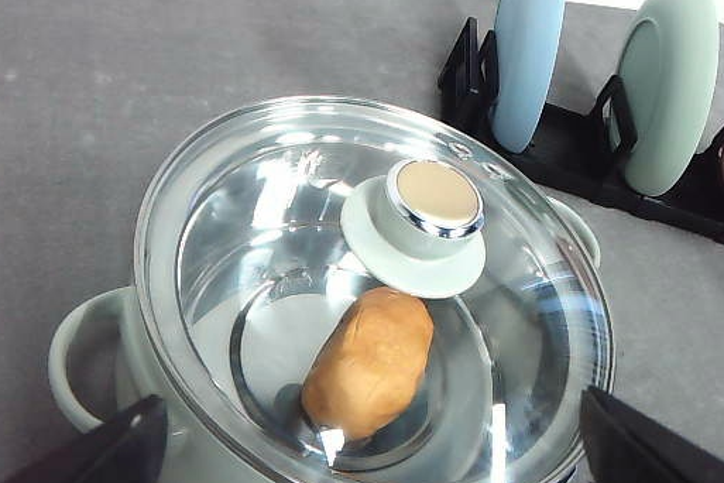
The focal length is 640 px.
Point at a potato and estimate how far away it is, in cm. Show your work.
Pixel: (363, 377)
Edge pixels: (328, 341), (417, 386)
Apparent size = √((417 - 328)² + (386 - 341)²) = 100 px
Physical size ≈ 5.3 cm
Depth = focal length · physical size / apparent size = 640 · 5.3 / 100 = 33.9 cm
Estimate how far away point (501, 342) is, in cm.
41.3
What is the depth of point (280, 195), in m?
0.379
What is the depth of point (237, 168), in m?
0.347
